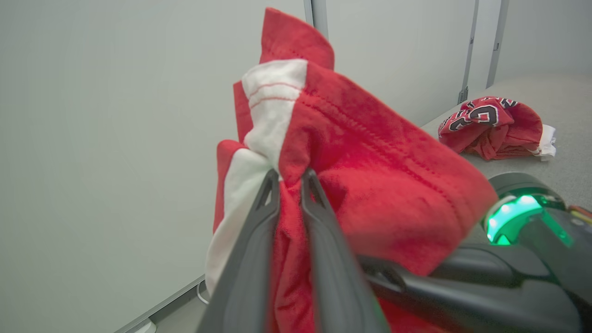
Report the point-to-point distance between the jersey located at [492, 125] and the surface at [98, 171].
~739 mm
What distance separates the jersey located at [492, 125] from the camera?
~376 mm
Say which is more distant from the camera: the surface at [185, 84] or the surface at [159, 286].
The surface at [159, 286]
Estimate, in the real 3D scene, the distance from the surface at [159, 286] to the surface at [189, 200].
~260 mm
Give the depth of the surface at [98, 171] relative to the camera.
~438 mm
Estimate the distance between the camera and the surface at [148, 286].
~574 mm
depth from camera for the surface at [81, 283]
~476 mm
